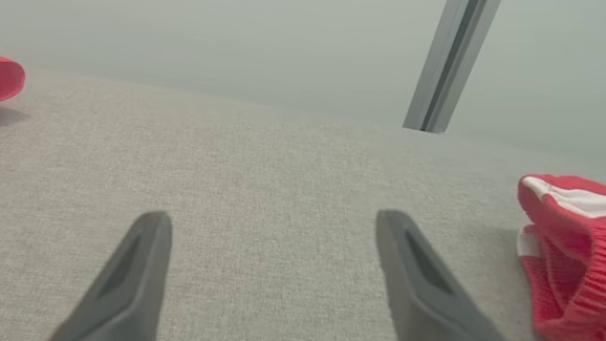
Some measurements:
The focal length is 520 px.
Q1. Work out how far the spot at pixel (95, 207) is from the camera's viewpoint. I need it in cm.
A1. 27.6

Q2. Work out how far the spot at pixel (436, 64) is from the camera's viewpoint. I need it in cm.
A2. 74.3

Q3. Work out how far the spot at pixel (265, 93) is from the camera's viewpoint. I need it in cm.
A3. 75.5

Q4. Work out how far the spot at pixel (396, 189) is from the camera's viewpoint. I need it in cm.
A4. 35.8

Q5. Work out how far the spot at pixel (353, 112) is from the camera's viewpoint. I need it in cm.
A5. 77.5

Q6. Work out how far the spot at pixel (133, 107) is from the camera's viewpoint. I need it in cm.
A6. 39.5

